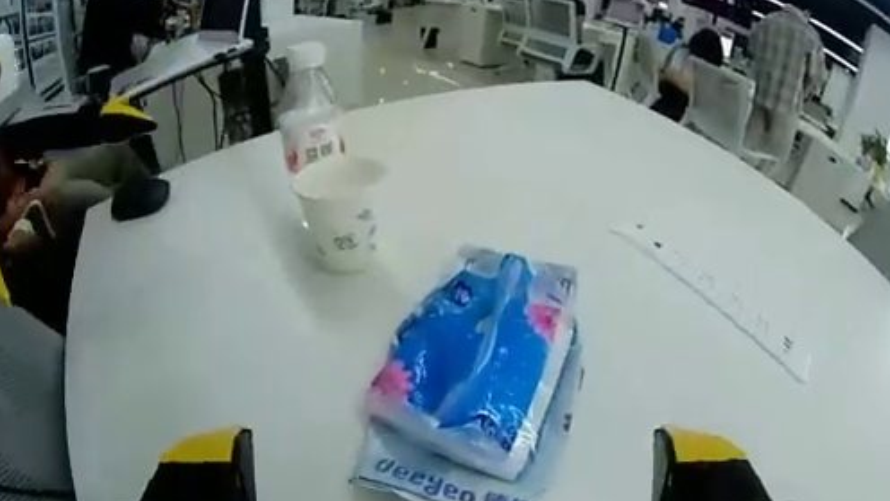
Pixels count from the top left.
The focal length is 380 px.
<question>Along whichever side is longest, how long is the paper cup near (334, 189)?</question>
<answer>Approximately 0.095 metres.</answer>
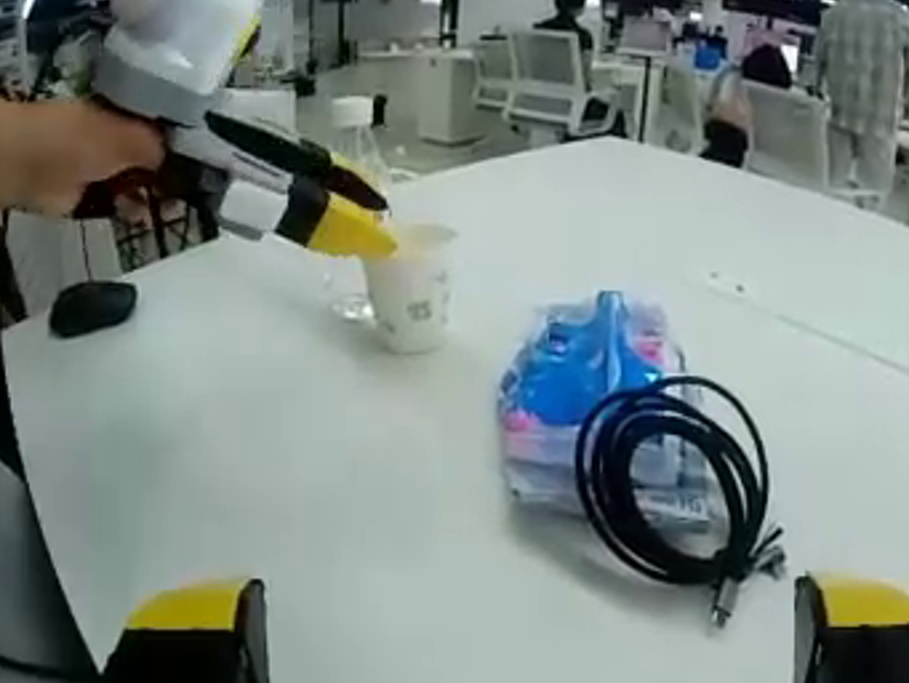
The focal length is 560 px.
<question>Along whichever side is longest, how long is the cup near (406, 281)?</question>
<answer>Approximately 0.096 metres.</answer>
